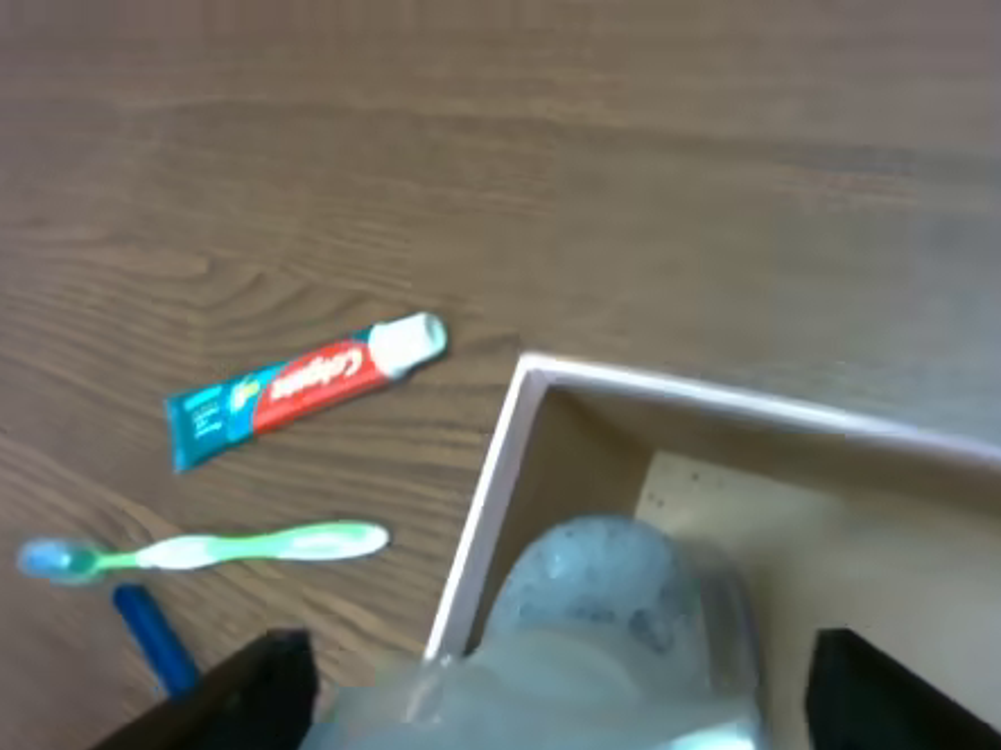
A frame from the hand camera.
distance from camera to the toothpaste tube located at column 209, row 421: 32.3 cm
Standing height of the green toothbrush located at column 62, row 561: 2.4 cm
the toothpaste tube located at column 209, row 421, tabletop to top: 2.0 cm
